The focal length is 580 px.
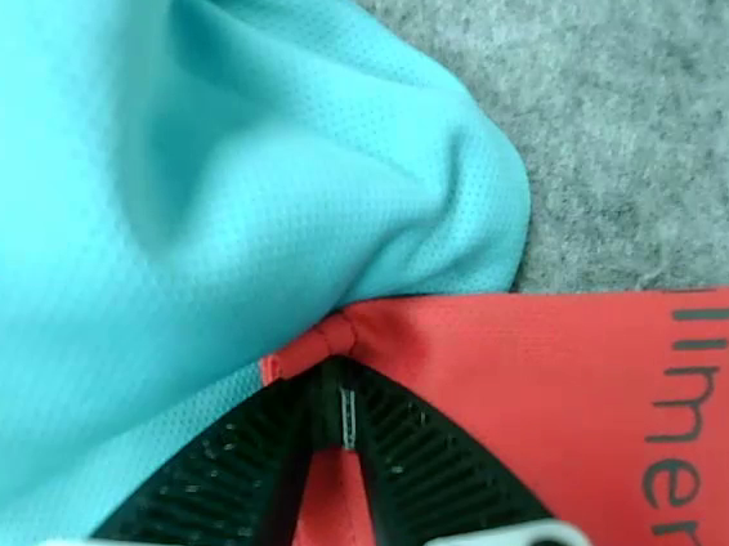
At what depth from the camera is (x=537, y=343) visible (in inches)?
4.85

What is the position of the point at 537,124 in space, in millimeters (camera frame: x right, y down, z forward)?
(40, -34, 135)

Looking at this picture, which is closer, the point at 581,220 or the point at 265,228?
the point at 265,228

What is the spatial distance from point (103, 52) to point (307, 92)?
0.041m

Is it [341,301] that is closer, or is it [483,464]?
[483,464]

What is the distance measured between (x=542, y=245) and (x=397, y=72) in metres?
0.051

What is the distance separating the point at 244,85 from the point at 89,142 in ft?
0.127

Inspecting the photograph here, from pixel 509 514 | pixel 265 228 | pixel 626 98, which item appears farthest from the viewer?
pixel 626 98

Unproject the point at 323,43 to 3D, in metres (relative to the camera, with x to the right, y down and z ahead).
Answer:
(-0.009, -0.049, 0.126)

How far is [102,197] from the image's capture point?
0.306 ft

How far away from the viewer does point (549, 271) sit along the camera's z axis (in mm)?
137

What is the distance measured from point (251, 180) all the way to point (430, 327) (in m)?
0.047

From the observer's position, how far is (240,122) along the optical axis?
0.385 feet

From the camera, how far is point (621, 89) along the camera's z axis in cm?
13.5

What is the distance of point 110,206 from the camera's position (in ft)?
0.307

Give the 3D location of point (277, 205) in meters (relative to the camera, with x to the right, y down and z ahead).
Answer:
(-0.016, -0.012, 0.108)

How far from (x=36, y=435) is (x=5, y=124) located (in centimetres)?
5.7

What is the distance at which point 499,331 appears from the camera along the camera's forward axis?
0.123 meters

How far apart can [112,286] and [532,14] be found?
107 millimetres

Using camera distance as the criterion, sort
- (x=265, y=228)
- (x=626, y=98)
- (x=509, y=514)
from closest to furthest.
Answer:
1. (x=509, y=514)
2. (x=265, y=228)
3. (x=626, y=98)

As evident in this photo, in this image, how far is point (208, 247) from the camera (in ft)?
0.339

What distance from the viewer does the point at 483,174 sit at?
12.5 centimetres
